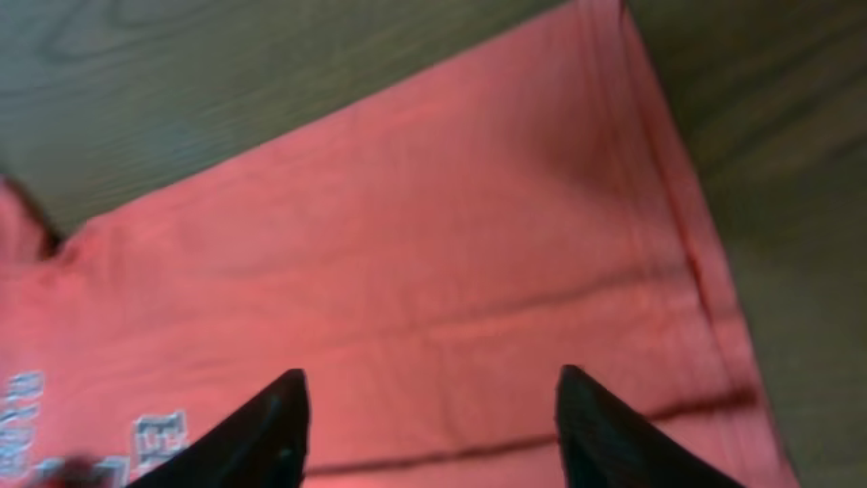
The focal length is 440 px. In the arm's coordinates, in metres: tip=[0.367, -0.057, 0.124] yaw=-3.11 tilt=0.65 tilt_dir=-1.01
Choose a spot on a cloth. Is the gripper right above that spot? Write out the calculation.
Cloth: at (455, 243)
Spot straight below the gripper: (528, 343)
Error right in the picture: about -0.037 m
Error up in the picture: about 0.052 m
Picture right, in the arm's axes = (cos(yaw), sin(yaw)) = (cos(-3.11), sin(-3.11)) = (-1.000, -0.032)
Picture up, in the arm's axes = (-sin(yaw), cos(yaw)) = (0.032, -1.000)
Move = error right * picture right + error up * picture up = -0.037 * (-1.000, -0.032) + 0.052 * (0.032, -1.000) = (0.039, -0.051) m
Target = tip + move = (0.367, -0.057) + (0.039, -0.051) = (0.406, -0.108) m
Distance to move = sqrt(0.039^2 + (-0.051)^2) = 0.064 m
Lined up (within 0.02 m)? 0.064 >= 0.02, so no
